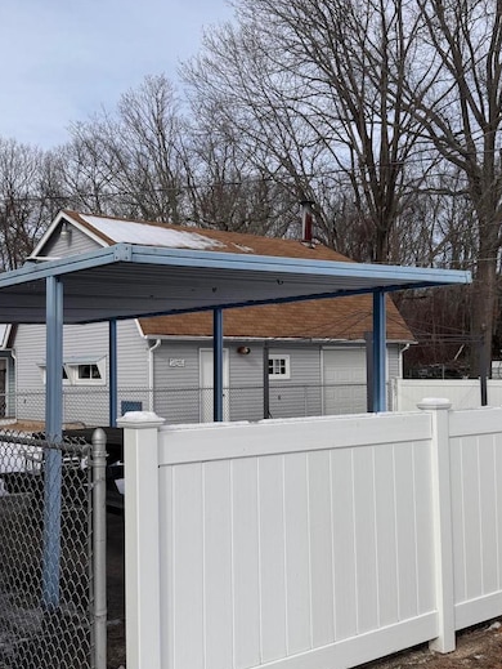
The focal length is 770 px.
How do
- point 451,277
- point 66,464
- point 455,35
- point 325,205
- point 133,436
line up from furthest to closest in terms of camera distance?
point 325,205, point 455,35, point 451,277, point 66,464, point 133,436

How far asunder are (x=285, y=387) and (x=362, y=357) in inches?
123

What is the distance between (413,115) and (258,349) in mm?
11734

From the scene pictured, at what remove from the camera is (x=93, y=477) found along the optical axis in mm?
3081

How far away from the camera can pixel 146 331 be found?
17.4 metres

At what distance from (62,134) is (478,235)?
20.9m

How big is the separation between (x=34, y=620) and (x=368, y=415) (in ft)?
7.85

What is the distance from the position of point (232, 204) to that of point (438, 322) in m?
12.7

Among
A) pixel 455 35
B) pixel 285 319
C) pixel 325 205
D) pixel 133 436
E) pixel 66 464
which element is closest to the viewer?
pixel 133 436

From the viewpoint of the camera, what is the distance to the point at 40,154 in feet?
127

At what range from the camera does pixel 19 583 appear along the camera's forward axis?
5467mm

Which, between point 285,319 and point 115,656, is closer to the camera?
point 115,656

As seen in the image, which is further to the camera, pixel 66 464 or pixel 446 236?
pixel 446 236

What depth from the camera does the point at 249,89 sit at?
2763 cm

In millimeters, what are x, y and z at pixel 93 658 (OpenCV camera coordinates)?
(-622, 1275, 3011)

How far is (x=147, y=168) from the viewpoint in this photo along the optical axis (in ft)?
110

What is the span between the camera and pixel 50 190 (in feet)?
121

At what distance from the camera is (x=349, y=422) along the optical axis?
3780mm

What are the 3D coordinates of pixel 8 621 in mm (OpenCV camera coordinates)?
(-1421, 1682, 4457)

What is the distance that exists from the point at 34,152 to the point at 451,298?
2232 cm

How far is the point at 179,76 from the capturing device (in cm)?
2912

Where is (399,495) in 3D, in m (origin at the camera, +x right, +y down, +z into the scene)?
(0.76, 0.82, 3.96)

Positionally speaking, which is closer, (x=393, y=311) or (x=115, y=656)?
(x=115, y=656)
